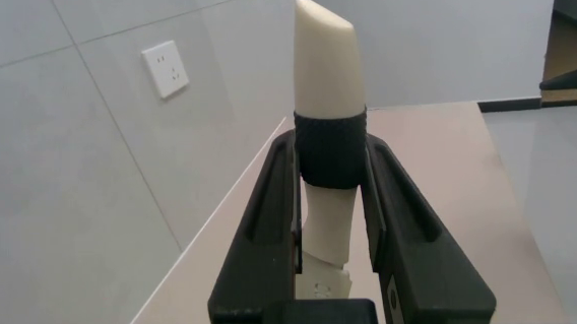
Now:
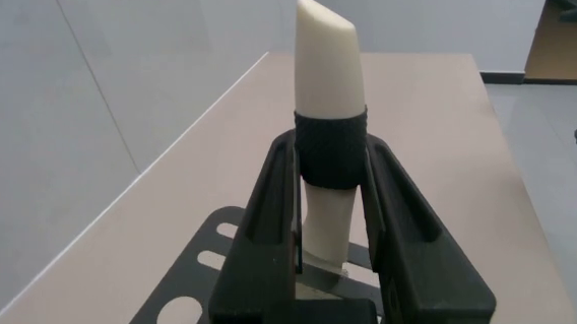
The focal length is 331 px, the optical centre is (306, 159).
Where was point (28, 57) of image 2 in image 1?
[95, 174]
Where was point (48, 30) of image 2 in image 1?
[108, 149]
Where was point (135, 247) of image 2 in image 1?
out of view
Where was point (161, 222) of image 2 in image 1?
[204, 298]
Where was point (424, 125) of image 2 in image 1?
[435, 181]
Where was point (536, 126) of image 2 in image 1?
[559, 151]
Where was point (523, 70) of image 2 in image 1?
[539, 94]
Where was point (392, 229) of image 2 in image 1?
on the gripper
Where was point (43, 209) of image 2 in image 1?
[107, 298]
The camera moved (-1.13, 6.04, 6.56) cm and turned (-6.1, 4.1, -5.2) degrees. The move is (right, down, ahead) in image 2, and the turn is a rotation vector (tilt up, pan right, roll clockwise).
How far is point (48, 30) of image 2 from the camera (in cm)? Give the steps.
In image 1: (108, 149)
Lens distortion: small
Without the rotation = (108, 149) rotated by (6.1, -4.1, 5.2) degrees = (75, 92)
Disparity in y = 92 - 30 = 62 px
Pixels from centre = 92 - 159 = -67 px
Depth = (focal length * move down - pixels from centre * move ahead) / disparity = (331 * 6.04 - (-67) * 6.56) / 62 = (1999.24 - (-439.52)) / 62 = 2438.76 / 62 = 39.3 cm
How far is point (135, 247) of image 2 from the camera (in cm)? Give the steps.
In image 1: out of view, so can't triangulate
Estimated depth: about 45.0 cm
